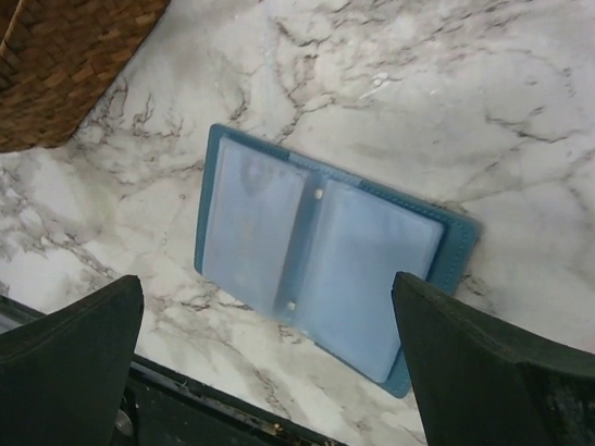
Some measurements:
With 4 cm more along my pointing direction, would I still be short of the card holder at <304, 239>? Yes.
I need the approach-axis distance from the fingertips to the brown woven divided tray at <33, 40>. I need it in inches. 5.4 in.
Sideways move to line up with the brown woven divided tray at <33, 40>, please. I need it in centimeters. 12.3 cm to the left.
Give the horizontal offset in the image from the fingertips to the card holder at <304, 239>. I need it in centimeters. 1.7 cm to the right.
